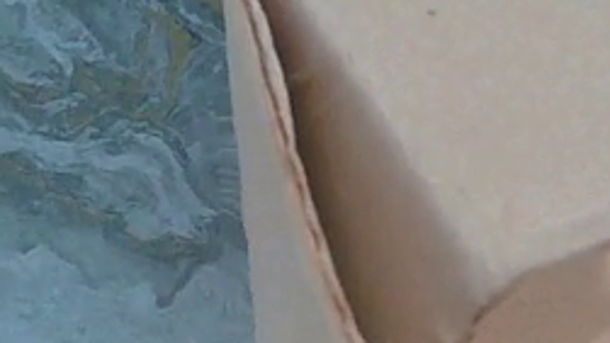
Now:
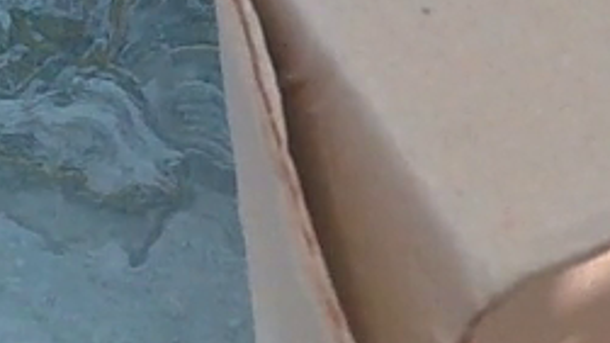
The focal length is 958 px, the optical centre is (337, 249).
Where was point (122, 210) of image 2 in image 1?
[155, 256]
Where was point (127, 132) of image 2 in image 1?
[168, 186]
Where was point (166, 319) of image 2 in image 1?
out of view
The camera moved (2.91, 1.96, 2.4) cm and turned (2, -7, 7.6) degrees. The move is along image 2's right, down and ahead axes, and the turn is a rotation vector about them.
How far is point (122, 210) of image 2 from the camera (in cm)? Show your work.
In image 1: (155, 256)
Lens distortion: small
Corrected for the turn = (155, 256) rotated by (-2, 7, -7.6) degrees = (278, 305)
Parallax in x = 278 − 122 = 156 px
Pixels from centre = 278 − 337 = -59 px
Depth = (focal length × move right − pixels from centre × move ahead) / parallax = (958 × 2.91 − (-59) × 2.4) / 156 = (2787.78 − (-141.6)) / 156 = 2929.38 / 156 = 18.8 cm
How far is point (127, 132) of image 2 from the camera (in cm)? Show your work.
In image 1: (168, 186)
Lens distortion: small
Corrected for the turn = (168, 186) rotated by (-2, 7, -7.6) degrees = (282, 235)
Parallax in x = 282 − 127 = 155 px
Pixels from centre = 282 − 337 = -55 px
Depth = (focal length × move right − pixels from centre × move ahead) / parallax = (958 × 2.91 − (-55) × 2.4) / 155 = (2787.78 − (-132)) / 155 = 2919.78 / 155 = 18.8 cm
